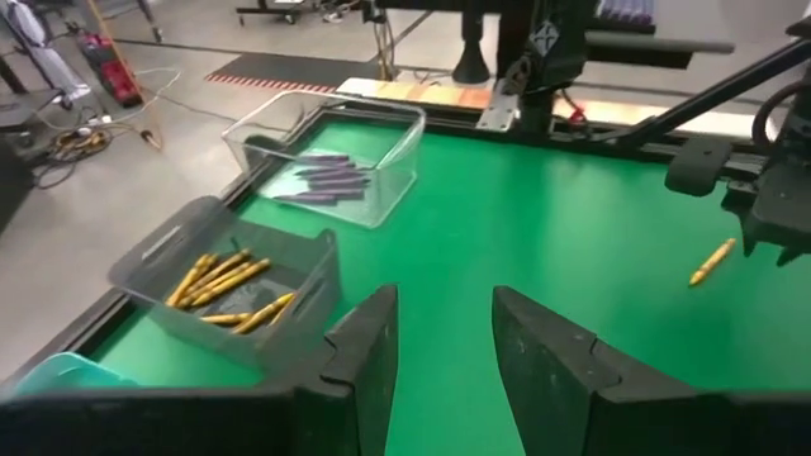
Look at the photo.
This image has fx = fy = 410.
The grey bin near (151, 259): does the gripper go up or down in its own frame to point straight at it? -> down
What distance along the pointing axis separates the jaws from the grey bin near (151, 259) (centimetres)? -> 30
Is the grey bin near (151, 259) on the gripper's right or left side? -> left
